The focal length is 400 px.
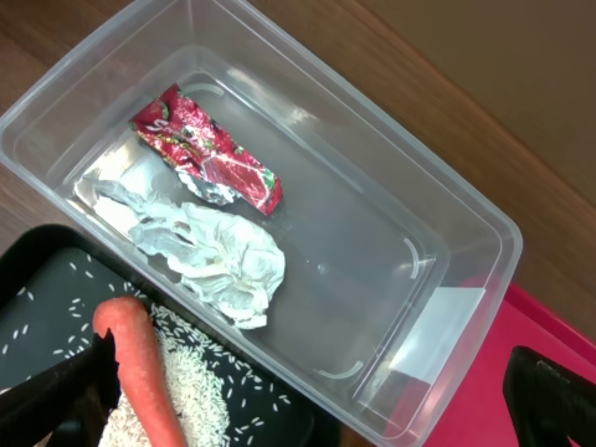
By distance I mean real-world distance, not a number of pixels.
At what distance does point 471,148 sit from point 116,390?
422 millimetres

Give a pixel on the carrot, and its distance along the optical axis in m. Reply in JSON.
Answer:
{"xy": [144, 371], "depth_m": 0.286}

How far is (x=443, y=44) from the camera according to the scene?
41.4 cm

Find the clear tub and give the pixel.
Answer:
[460, 236]

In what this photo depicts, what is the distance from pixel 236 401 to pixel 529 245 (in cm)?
33.2

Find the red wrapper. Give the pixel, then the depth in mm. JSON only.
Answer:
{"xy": [206, 158], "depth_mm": 346}

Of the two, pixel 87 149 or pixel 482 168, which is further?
pixel 482 168

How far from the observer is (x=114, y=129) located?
1.110 ft

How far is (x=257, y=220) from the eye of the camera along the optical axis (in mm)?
354

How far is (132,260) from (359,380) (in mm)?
210

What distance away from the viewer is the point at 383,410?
0.295 m

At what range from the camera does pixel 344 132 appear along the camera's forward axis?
0.333 m

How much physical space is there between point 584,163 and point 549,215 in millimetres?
64

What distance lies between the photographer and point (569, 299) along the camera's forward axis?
413 millimetres

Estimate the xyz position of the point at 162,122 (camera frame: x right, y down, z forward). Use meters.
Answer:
(-0.115, -0.086, 0.346)

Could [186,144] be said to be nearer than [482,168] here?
Yes

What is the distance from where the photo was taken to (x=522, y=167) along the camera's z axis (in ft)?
1.438

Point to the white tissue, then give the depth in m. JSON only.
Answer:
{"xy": [210, 252], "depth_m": 0.312}

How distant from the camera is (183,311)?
326 millimetres

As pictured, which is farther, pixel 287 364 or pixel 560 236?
pixel 560 236

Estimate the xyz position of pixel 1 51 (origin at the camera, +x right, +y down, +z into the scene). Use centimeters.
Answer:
(-25.0, -14.6, 34.8)
